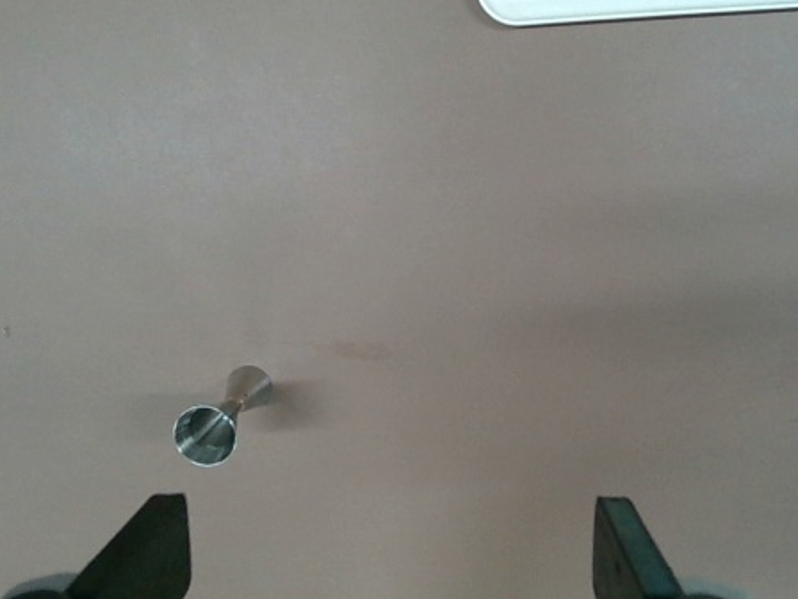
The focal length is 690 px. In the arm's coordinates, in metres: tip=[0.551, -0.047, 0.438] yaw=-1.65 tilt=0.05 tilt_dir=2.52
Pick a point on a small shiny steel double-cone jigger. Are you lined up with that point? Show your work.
Small shiny steel double-cone jigger: at (205, 428)
Going straight down, the gripper lands at: (435, 283)
Gap right in the image ≈ -0.174 m
Gap up in the image ≈ -0.093 m
Image right, in the arm's axes = (cos(yaw), sin(yaw)) = (cos(-1.65), sin(-1.65)) = (-0.079, -0.997)
Image up, in the arm's axes = (-sin(yaw), cos(yaw)) = (0.997, -0.079)
Move = gap right × image right + gap up × image up = -0.174 × (-0.079, -0.997) + (-0.093) × (0.997, -0.079) = (-0.079, 0.181) m
Goal = tip + move = (0.551, -0.047) + (-0.079, 0.181) = (0.472, 0.134) m
Length of the move = √((-0.079)² + 0.181²) = 0.197 m
Lined up (within 0.02 m)? 0.197 ≥ 0.02, so no
